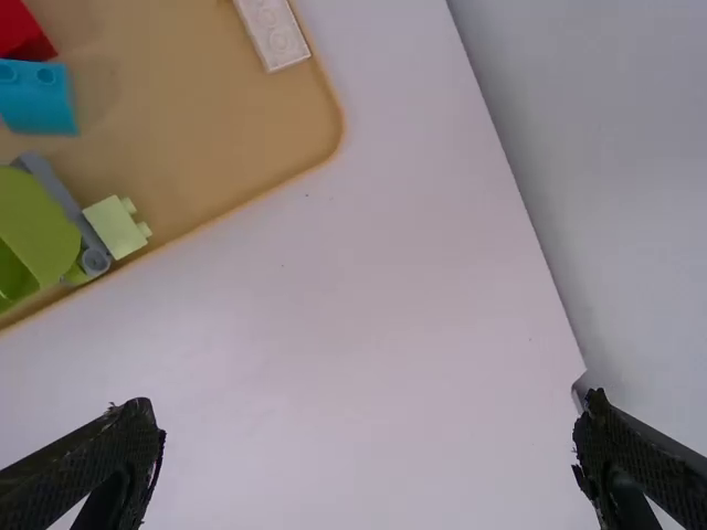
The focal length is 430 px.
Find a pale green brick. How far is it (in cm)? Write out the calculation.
Pixel: (116, 226)
Edges: (102, 200), (136, 250)
Apparent size = √((136 - 102)² + (250 - 200)²) = 60 px
Real size ≈ 3.2 cm
Distance = focal length × real size / apparent size = 430 × 3.2 / 60 = 22.9 cm
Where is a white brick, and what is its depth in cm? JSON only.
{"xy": [273, 33], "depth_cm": 28.6}
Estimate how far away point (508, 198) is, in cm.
40.0
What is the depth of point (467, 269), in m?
0.386
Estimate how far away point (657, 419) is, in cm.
44.7
